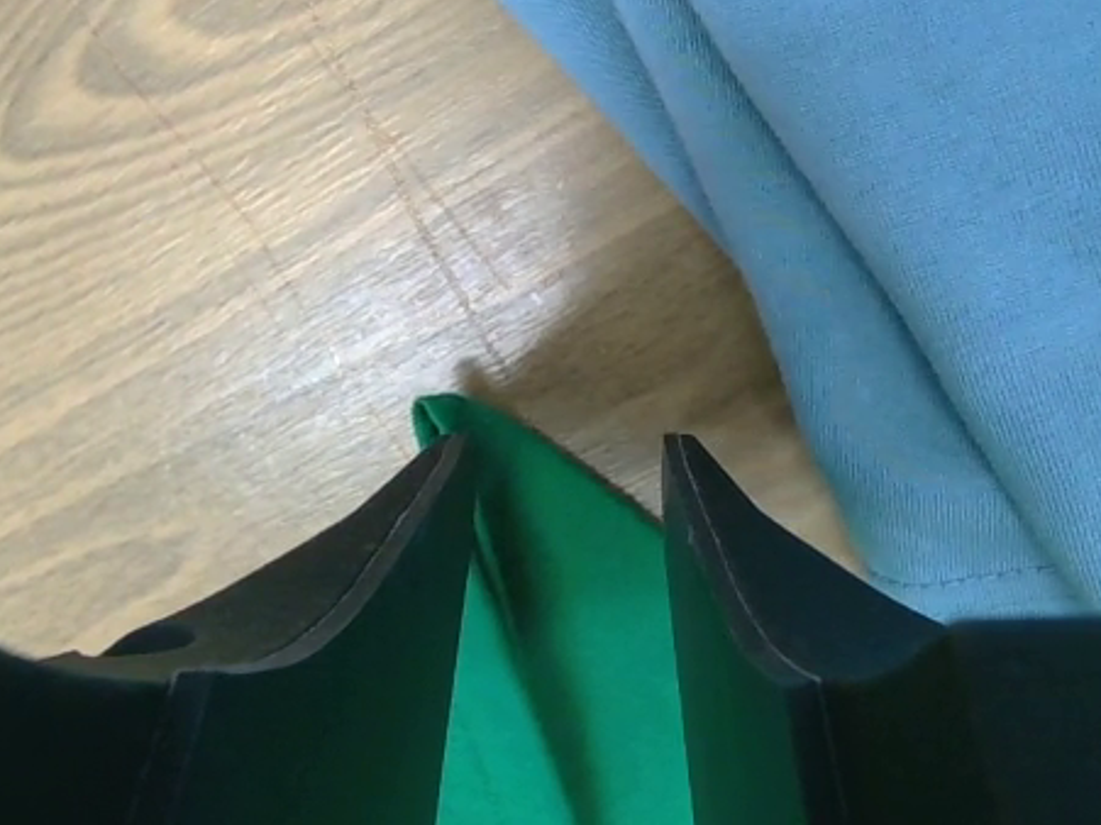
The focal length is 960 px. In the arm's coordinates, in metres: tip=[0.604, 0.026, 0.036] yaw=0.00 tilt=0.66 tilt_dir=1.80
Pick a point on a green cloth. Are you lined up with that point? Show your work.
Green cloth: pixel (565, 816)
Spot straight below the gripper: (581, 429)
Error right in the picture: about -0.005 m
Error up in the picture: about -0.076 m
Picture right, in the arm's axes = (cos(yaw), sin(yaw)) = (cos(0.00), sin(0.00)) = (1.000, 0.000)
Picture up, in the arm's axes = (-sin(yaw), cos(yaw)) = (0.000, 1.000)
Move = error right * picture right + error up * picture up = -0.005 * (1.000, 0.000) + (-0.076) * (0.000, 1.000) = (-0.005, -0.076) m
Goal = tip + move = (0.604, 0.026) + (-0.005, -0.076) = (0.599, -0.050) m
Length of the move = sqrt((-0.005)^2 + (-0.076)^2) = 0.076 m
Lined up (within 0.02 m)? 0.076 >= 0.02, so no
